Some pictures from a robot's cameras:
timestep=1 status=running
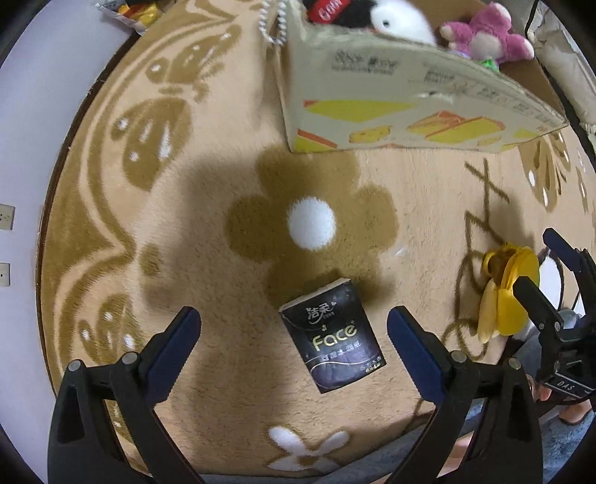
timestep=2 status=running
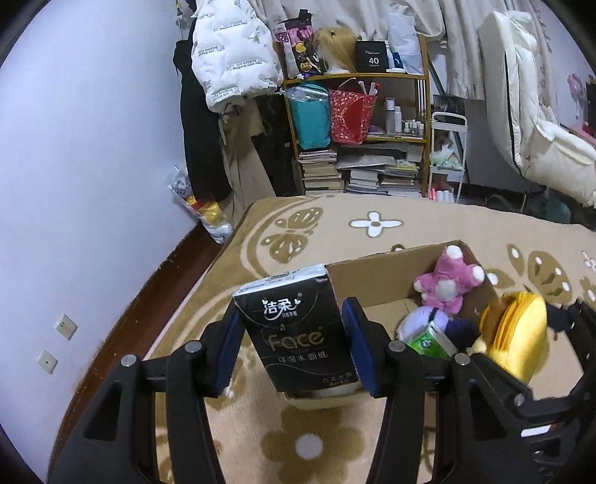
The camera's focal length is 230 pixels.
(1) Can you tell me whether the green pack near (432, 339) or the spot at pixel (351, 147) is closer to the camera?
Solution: The green pack near (432, 339).
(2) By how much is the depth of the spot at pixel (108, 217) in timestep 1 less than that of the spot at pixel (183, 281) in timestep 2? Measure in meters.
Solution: 0.975 metres.
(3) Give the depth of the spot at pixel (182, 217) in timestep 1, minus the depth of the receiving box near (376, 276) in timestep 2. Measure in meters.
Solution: -0.131 metres.
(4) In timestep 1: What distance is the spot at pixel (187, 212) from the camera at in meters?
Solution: 0.146 metres.
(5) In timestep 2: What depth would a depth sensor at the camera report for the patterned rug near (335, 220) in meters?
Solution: 0.511 metres.
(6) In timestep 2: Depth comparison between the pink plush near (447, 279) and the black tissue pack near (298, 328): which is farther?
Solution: The pink plush.
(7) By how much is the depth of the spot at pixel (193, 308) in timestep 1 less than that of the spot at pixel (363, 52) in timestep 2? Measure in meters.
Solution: 0.631 metres.
